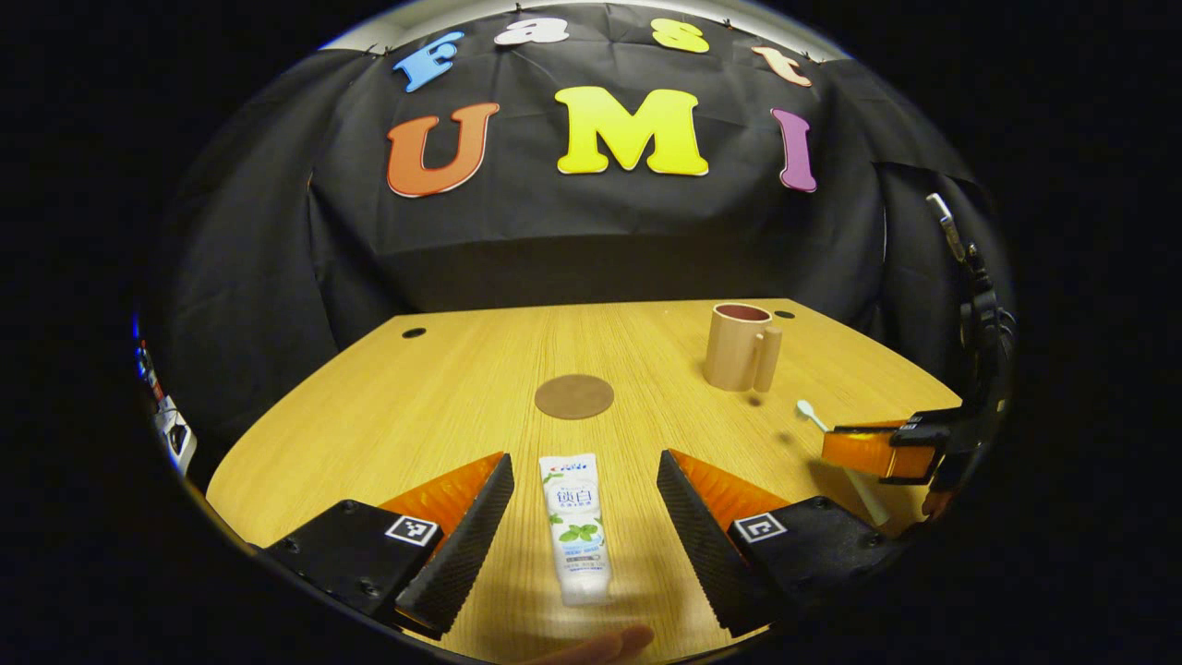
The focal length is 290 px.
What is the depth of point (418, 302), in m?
0.618
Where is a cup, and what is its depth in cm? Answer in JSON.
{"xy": [744, 340], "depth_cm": 28.5}
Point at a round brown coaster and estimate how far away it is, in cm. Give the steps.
Position in the image: (576, 395)
Edges: (535, 396), (613, 396)
Size in pixels = 613 − 535 = 78 px
True size ≈ 9.0 cm
Distance from the camera = focal length × true size / size in pixels = 290 × 9.0 / 78 = 33.5 cm
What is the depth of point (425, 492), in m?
0.093
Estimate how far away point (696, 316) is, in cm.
58.2
